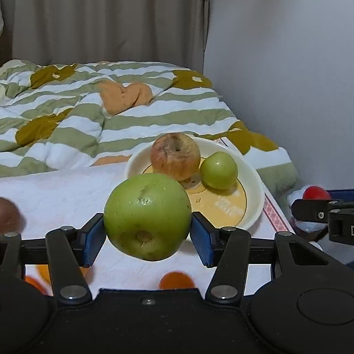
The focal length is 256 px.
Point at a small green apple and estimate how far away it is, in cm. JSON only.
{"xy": [218, 169], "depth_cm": 35.2}
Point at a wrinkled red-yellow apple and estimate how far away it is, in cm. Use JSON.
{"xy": [175, 154], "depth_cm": 34.6}
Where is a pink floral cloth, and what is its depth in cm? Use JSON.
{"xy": [67, 192], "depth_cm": 36.0}
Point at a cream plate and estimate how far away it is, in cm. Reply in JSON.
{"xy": [254, 196], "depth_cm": 34.9}
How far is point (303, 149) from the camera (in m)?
0.774
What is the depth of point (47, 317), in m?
0.049
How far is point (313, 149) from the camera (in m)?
0.728
